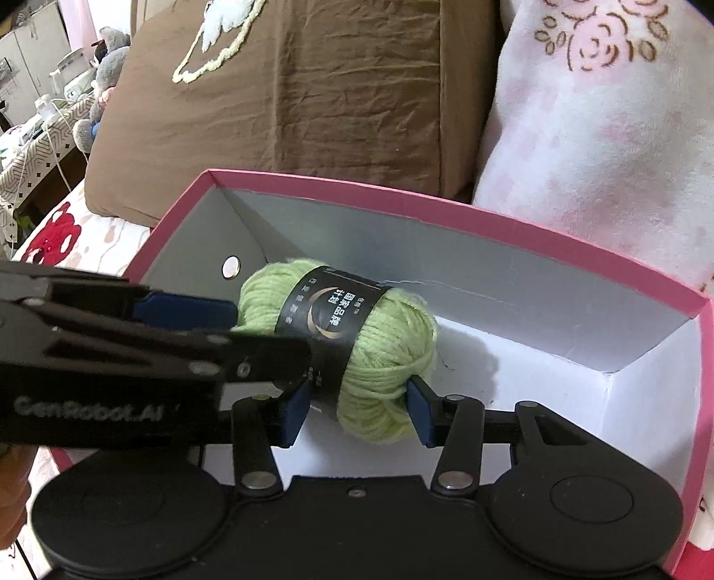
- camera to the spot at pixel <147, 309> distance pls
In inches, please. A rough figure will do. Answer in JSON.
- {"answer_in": 5}
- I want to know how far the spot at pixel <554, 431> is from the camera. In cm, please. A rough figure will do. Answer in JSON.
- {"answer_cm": 7}
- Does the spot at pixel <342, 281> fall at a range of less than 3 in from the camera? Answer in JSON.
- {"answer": false}
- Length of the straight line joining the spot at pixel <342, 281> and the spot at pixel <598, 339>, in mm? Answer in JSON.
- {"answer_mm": 143}
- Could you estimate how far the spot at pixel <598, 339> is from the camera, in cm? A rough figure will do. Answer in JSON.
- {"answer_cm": 15}
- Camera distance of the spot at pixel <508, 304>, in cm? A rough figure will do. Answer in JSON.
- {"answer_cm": 17}
